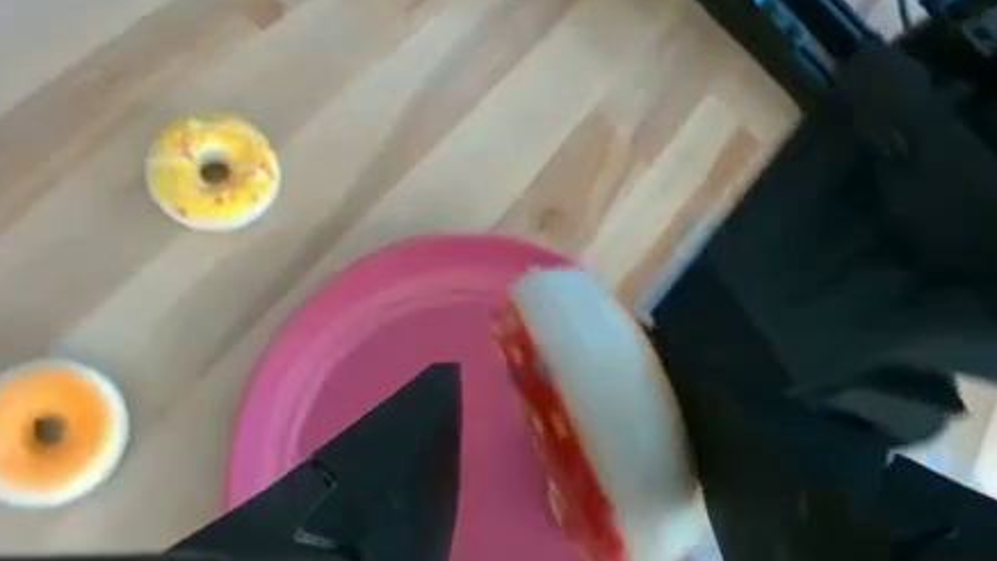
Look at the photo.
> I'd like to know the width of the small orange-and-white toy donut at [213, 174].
Close to 4.8 cm.
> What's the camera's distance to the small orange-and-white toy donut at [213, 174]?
Maybe 29.4 cm.
